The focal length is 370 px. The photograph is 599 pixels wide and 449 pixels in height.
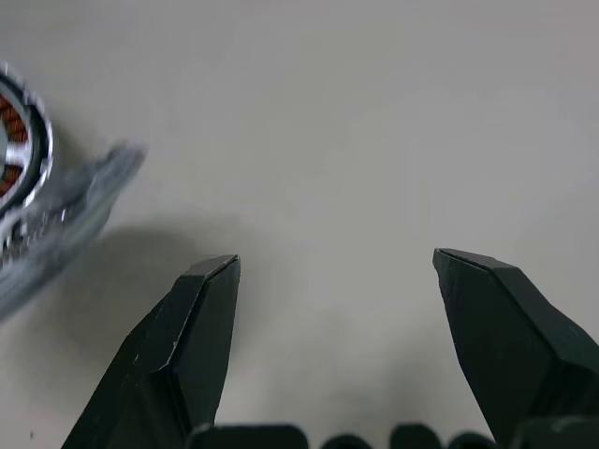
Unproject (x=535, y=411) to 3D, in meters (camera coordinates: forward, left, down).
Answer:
(0.065, -0.043, 0.033)

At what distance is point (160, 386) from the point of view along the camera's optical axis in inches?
2.35

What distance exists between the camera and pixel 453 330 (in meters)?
0.092

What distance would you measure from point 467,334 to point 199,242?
142 mm

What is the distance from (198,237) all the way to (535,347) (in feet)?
0.529

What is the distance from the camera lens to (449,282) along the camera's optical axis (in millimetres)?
95

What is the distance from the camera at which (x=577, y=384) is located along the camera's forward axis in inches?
2.35

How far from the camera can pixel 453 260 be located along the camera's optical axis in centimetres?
9.3

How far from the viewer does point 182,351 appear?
0.062 m

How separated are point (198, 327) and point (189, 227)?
132 millimetres

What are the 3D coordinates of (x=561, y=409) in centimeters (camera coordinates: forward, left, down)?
(6.2, -4.5, 3.1)

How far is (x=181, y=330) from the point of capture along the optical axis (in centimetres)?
6.5

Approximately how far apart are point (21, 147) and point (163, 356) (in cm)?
14.5

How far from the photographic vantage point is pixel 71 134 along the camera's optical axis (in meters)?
0.183

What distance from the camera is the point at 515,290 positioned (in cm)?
7.2

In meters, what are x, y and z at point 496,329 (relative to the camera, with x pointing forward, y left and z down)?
(0.073, -0.040, 0.021)

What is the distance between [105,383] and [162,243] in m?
0.134
